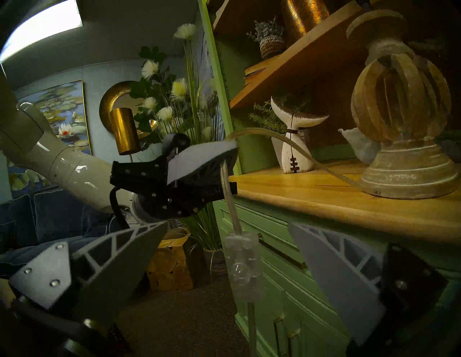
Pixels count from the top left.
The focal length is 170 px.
(1) Teleop here, how wide is the switch block near (245, 266) so I can set the jaws, in cm? Digits only.
Solution: 2.6
